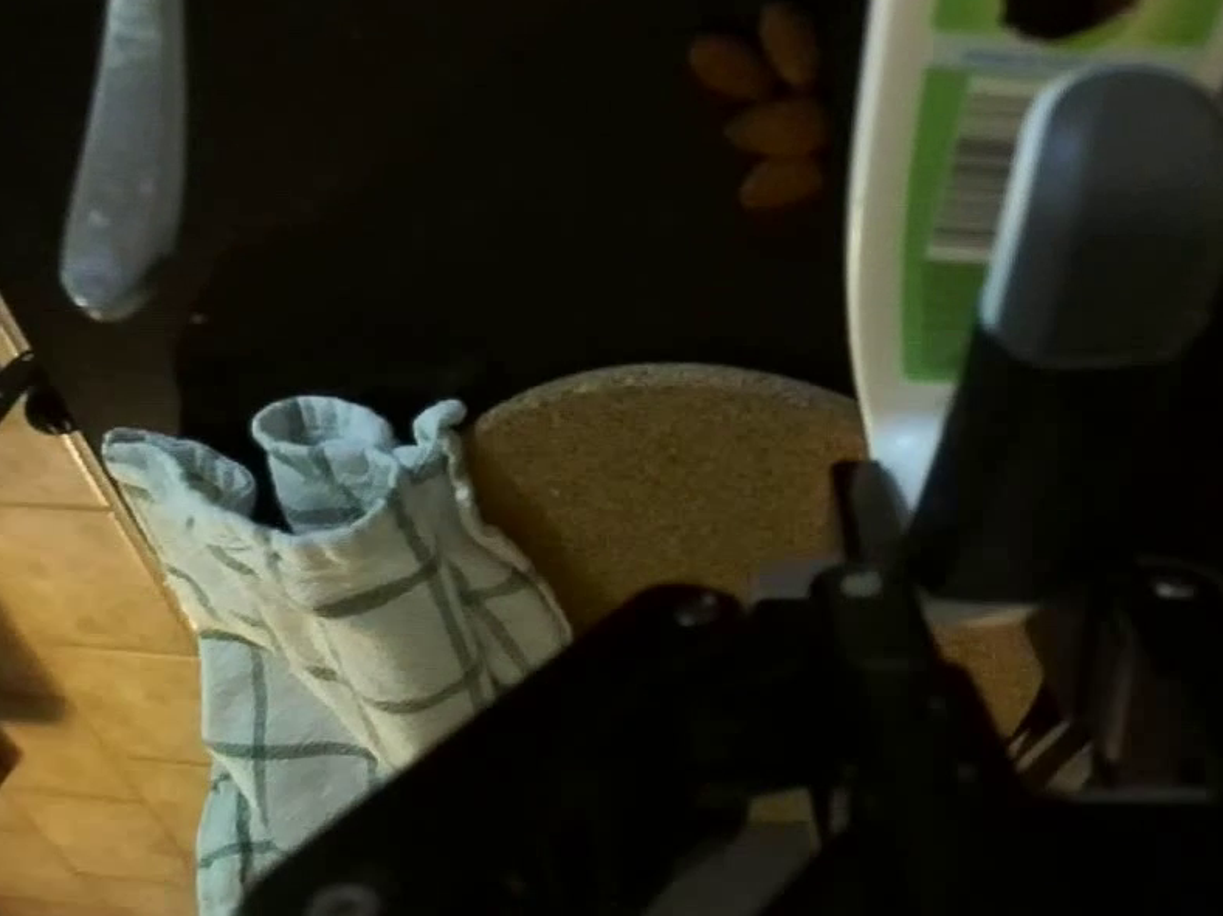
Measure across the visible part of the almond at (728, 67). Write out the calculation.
Real size ≈ 1.8 cm
Endpoints: (690, 48), (772, 89)
Apparent size = √((772 − 690)² + (89 − 48)²) = 92 px
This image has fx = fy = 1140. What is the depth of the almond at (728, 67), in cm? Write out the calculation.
Distance from the camera = focal length × real size / apparent size = 1140 × 1.8 / 92 = 22.3 cm
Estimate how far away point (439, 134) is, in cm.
24.0
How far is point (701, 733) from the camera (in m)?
0.118
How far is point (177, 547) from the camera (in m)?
0.307
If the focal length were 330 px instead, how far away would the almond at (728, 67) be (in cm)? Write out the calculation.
Distance from the camera = focal length × real size / apparent size = 330 × 1.8 / 92 = 6.5 cm
